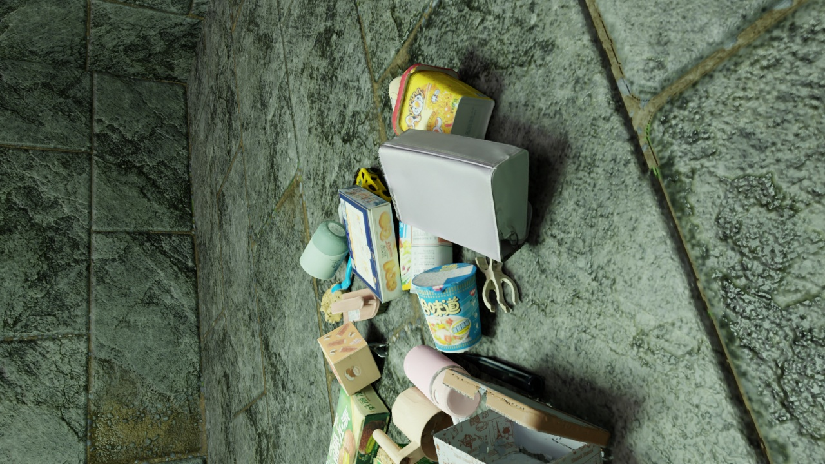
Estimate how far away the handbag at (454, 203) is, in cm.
81.6
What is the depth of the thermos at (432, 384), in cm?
87.9
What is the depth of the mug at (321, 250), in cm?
127.5
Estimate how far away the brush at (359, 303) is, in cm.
118.2
